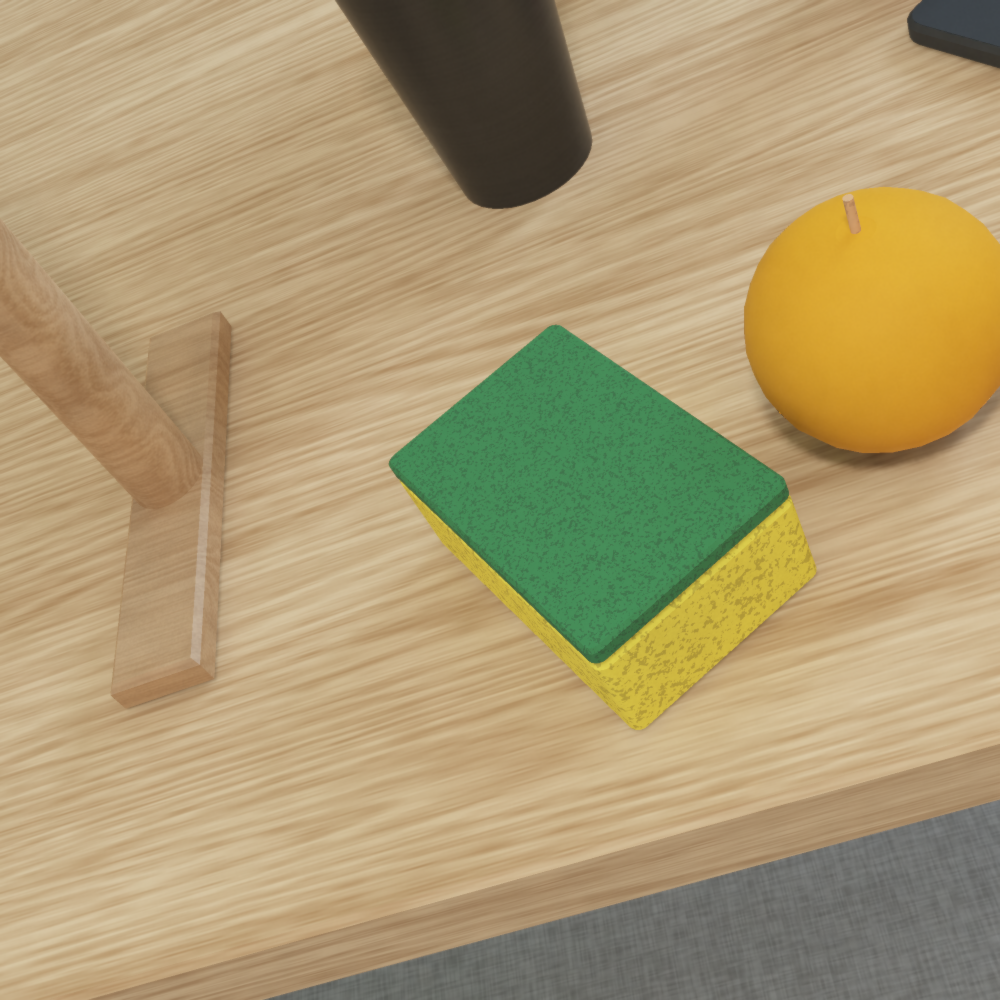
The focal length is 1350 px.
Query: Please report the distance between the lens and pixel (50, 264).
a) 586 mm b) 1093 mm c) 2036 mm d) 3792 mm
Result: a
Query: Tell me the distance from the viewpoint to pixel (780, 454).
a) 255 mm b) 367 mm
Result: b
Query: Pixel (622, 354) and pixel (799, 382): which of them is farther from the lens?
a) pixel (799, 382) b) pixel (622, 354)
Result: b
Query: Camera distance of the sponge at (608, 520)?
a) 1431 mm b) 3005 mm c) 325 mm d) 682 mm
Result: c
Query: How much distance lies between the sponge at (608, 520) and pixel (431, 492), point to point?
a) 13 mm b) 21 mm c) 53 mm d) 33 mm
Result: c
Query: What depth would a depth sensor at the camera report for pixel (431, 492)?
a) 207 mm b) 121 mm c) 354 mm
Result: c
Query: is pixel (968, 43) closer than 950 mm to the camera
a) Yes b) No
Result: a
